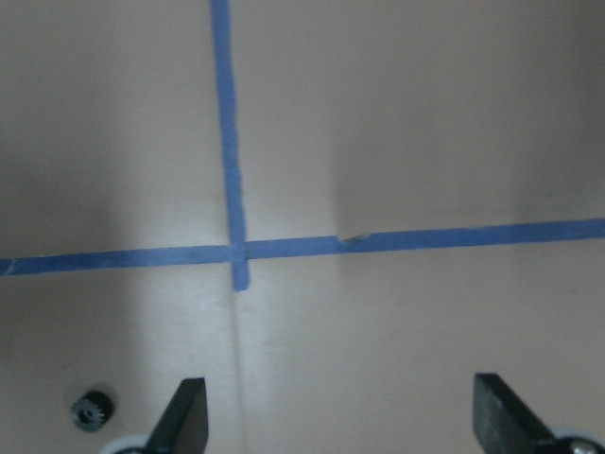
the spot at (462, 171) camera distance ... 22.3 centimetres
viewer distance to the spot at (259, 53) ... 22.5 centimetres
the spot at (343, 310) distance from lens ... 24.0 centimetres
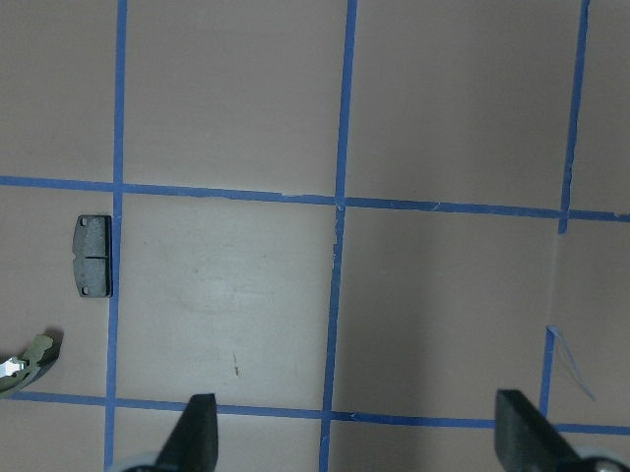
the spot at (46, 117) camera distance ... 48.3 centimetres
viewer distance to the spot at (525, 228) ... 49.3 centimetres
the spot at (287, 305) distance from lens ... 49.9 centimetres
